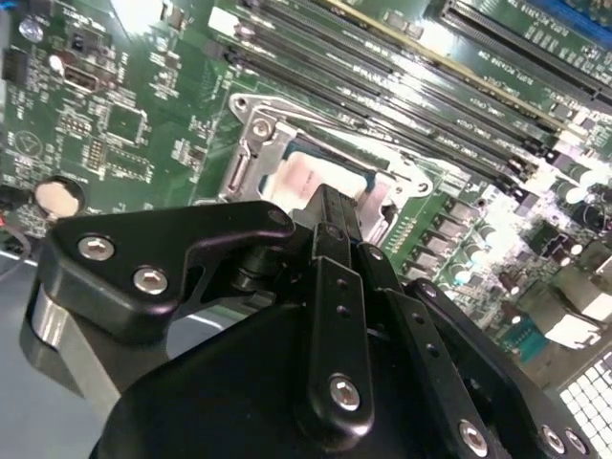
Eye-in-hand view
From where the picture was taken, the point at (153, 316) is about 3 inches away.
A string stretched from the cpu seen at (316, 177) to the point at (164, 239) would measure 4 inches.
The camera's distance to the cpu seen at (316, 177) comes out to 7 inches.
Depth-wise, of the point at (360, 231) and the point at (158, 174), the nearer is the point at (360, 231).
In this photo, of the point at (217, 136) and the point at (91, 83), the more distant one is the point at (217, 136).
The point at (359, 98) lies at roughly 7 inches from the camera.
